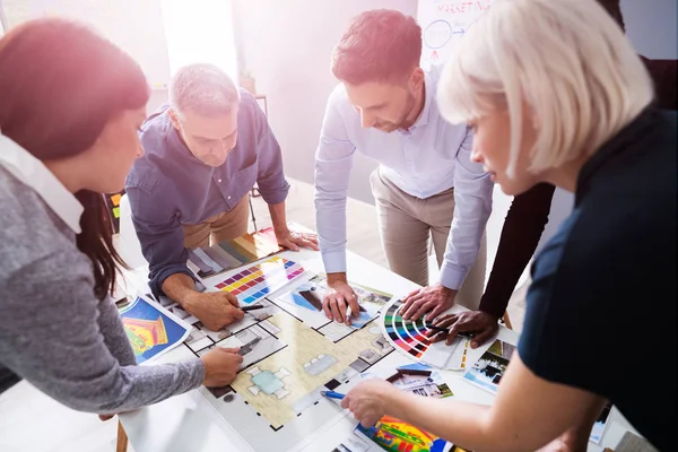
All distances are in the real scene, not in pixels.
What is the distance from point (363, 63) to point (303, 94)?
2.97m

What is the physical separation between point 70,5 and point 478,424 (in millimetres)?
4008

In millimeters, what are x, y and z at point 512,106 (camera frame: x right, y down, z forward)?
(207, -142, 512)

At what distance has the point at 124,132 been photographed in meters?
0.73

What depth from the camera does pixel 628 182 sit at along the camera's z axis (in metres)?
0.44

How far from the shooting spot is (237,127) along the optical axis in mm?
1533

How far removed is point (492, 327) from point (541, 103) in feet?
2.32

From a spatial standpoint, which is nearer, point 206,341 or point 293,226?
point 206,341

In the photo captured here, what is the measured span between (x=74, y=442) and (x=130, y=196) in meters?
0.99

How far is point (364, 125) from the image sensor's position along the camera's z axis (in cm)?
116

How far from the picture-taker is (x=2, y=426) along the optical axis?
5.41ft

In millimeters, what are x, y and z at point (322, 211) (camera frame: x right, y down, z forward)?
(-55, -47, 1427)

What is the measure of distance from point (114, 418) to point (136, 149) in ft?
4.48

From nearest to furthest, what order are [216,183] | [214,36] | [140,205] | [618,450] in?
[618,450] → [140,205] → [216,183] → [214,36]

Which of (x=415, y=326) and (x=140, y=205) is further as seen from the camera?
(x=140, y=205)

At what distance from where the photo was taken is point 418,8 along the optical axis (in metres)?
2.73

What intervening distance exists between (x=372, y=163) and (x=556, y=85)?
9.83ft

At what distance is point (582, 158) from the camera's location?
55 cm

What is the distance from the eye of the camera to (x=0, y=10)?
120 inches

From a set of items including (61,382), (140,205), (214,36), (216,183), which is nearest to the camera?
(61,382)

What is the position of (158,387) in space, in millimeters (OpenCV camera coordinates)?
(-338, 302, 803)

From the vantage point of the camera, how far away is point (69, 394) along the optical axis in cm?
65

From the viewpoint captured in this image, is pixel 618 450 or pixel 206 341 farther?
pixel 206 341
